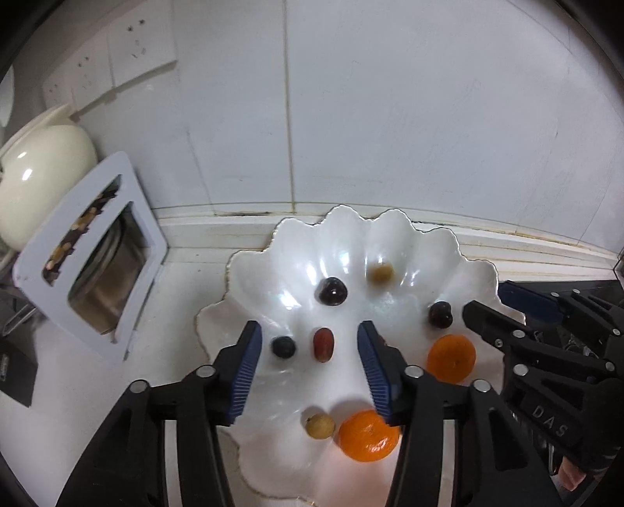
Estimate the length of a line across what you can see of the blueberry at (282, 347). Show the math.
Physical span ≈ 2.3 cm
Edge pixels: (271, 347), (296, 347)
Apparent span = 296 − 271 = 25 px
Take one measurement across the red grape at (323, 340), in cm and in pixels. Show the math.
Physical span ≈ 3.2 cm
Edge pixels: (323, 327), (323, 362)
Apparent span = 362 − 327 = 35 px
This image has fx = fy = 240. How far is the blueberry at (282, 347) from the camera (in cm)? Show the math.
Distance from the camera = focal length × physical span / apparent span = 240 × 2.3 / 25 = 22.1 cm
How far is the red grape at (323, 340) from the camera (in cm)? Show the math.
Distance from the camera = focal length × physical span / apparent span = 240 × 3.2 / 35 = 21.9 cm
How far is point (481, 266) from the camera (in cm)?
20.6
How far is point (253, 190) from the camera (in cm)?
26.5
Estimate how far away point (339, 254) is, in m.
0.253
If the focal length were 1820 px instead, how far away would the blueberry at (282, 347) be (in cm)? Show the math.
Distance from the camera = focal length × physical span / apparent span = 1820 × 2.3 / 25 = 167.4 cm
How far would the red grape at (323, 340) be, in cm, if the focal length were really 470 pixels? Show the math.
Distance from the camera = focal length × physical span / apparent span = 470 × 3.2 / 35 = 43.0 cm
